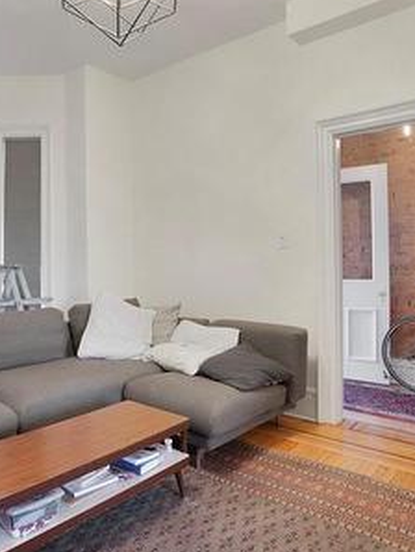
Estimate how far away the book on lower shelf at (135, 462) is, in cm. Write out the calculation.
Edges: (113, 468), (163, 447)
Actual size ~ 24.7 cm
Size in pixels = sqrt((163 - 113)**2 + (468 - 447)**2) = 54 px
Focal length ~ 440 px
Distance = focal length * actual size / size in pixels = 440 * 24.7 / 54 = 201.3 cm
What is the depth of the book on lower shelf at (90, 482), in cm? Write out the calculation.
Edges: (64, 495), (116, 471)
Actual size ~ 23.9 cm
Size in pixels = sqrt((116 - 64)**2 + (495 - 471)**2) = 57 px
Distance = focal length * actual size / size in pixels = 440 * 23.9 / 57 = 184.5 cm
